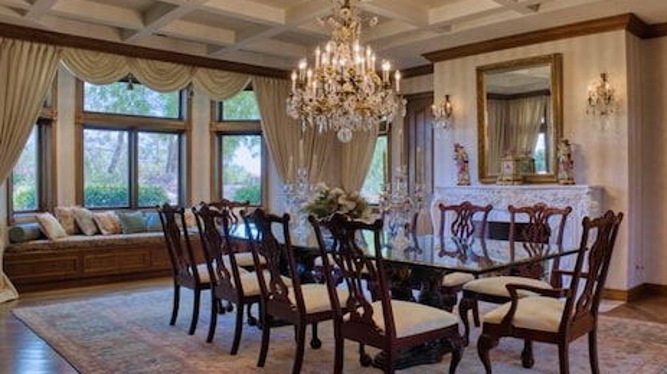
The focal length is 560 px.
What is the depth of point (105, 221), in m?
6.84
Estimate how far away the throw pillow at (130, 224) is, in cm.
708.0
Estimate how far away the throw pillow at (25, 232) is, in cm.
606.6
